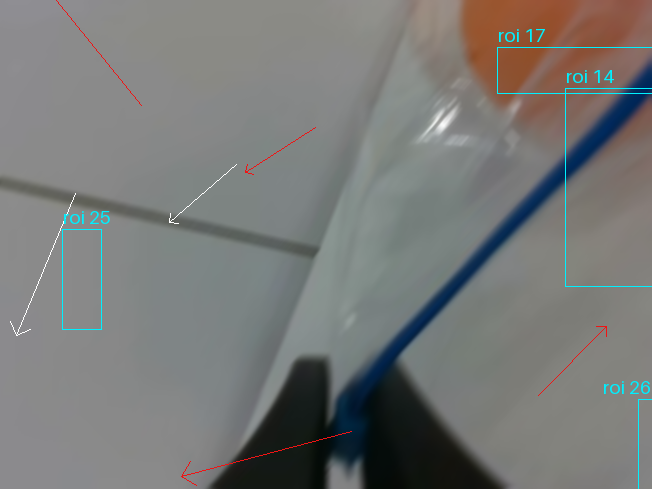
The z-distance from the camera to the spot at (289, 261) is 36 cm.
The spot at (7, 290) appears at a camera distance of 32 cm.
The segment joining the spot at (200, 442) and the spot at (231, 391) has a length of 3 cm.
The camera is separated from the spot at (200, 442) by 37 cm.
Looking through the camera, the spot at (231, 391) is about 37 cm away.
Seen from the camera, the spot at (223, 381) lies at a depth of 37 cm.
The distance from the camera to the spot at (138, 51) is 31 cm.
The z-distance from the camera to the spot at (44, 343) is 33 cm.
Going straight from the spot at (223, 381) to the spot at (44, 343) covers 10 cm.
